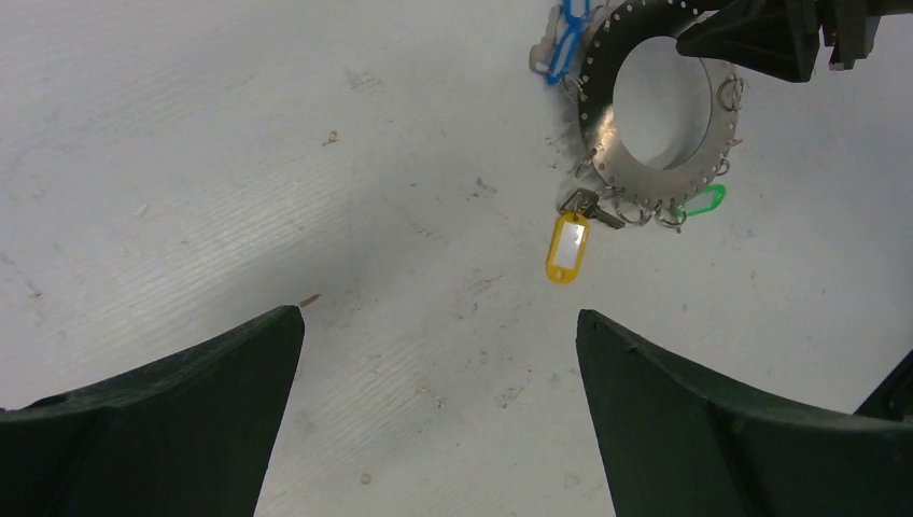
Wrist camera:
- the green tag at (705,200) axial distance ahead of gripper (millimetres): 188
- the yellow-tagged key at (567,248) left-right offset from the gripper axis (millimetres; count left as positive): -81
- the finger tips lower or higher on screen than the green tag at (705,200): lower
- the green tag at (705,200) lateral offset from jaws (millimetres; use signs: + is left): -199
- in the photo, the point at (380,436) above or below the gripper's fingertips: below
